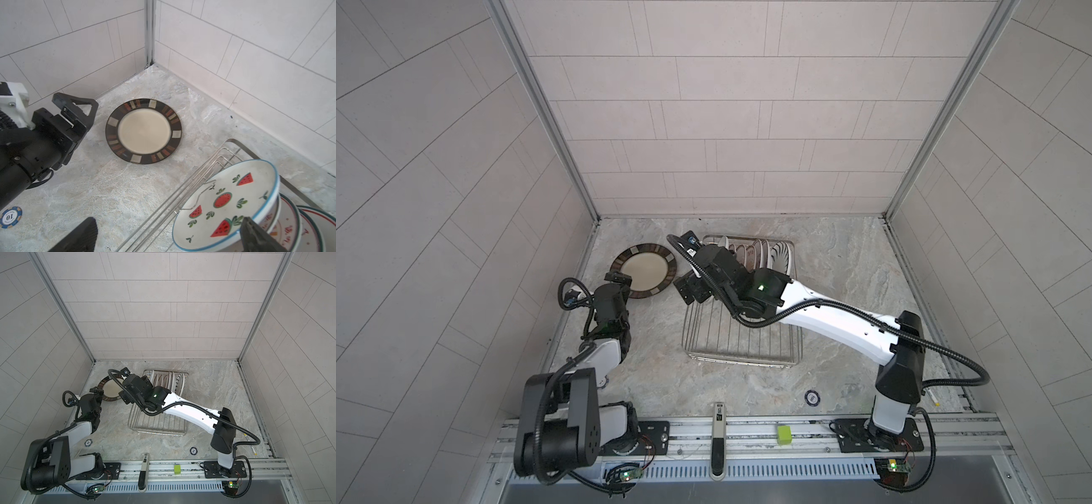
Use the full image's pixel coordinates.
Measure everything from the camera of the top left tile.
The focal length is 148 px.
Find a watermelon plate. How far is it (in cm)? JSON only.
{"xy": [225, 202], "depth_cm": 24.1}
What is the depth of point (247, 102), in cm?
50.1
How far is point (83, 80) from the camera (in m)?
0.501
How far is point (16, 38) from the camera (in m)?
0.329
